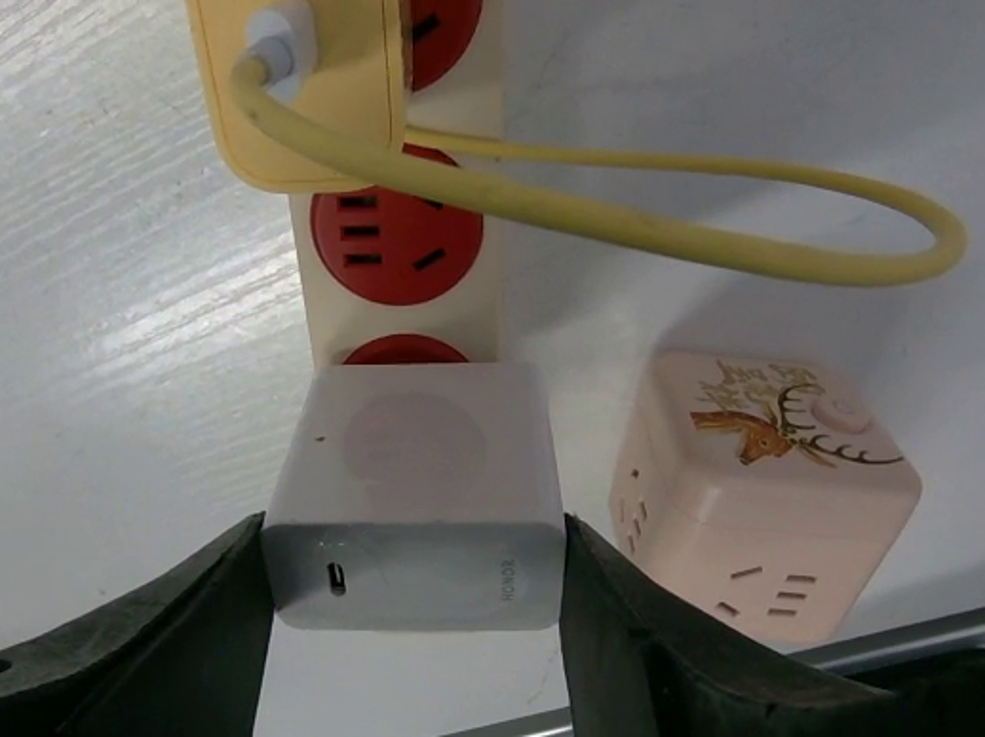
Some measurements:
The real-world distance between the pink cube adapter @ 761,496 and the red socket @ 402,247 is approximately 9.8 centimeters.
To grasp the white charger block @ 413,496, the gripper must open about 5.2 centimeters.
The distance between the lens and the white charger block @ 413,496 is 13.4 centimeters.
The distance between the camera and the pink cube adapter @ 761,496 comes out to 16.8 centimeters.
